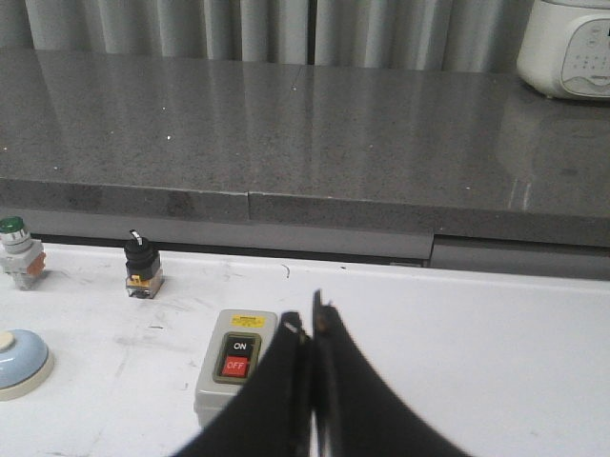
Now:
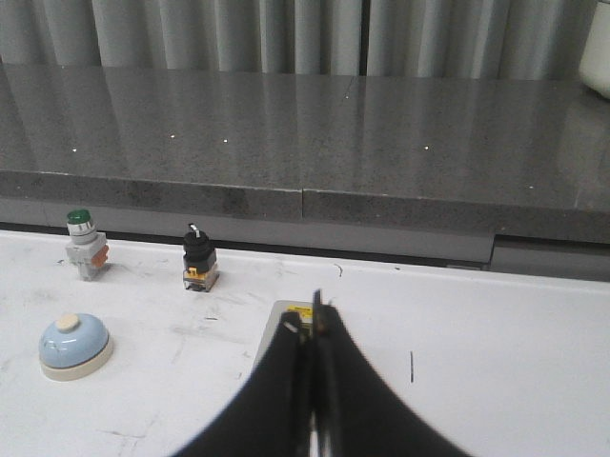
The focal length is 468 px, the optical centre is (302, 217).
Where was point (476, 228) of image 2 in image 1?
[416, 229]
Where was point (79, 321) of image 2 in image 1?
[15, 339]
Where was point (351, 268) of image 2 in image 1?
[298, 269]
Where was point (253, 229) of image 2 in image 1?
[199, 231]
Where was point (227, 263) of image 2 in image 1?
[172, 267]
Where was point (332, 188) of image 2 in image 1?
[278, 191]
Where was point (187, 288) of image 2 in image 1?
[130, 295]
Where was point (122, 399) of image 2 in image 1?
[63, 418]
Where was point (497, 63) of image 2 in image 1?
[440, 54]
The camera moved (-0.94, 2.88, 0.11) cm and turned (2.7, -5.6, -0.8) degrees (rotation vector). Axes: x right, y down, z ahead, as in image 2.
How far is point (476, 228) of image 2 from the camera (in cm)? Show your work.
Same point in image 1: (416, 229)
Lens distortion: small
With the camera's turn undone = (416, 229) rotated by (-2.7, 5.6, 0.8) degrees = (466, 254)
Disparity in y = 254 - 228 = 26 px
Pixels from centre = 254 - 217 = 37 px
Depth = (focal length * move down - pixels from centre * move ahead) / disparity = (468 * 2.88 - 37 * 0.11) / 26 = (1347.84 - 4.07) / 26 = 1343.77 / 26 = 51.7 cm
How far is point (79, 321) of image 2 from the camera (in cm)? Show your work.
Same point in image 1: (15, 339)
Lens distortion: small
With the camera's turn undone = (15, 339) rotated by (-2.7, 5.6, 0.8) degrees = (70, 352)
Disparity in y = 352 - 321 = 31 px
Pixels from centre = 352 - 217 = 135 px
Depth = (focal length * move down - pixels from centre * move ahead) / disparity = (468 * 2.88 - 135 * 0.11) / 31 = (1347.84 - 14.85) / 31 = 1332.99 / 31 = 43.0 cm
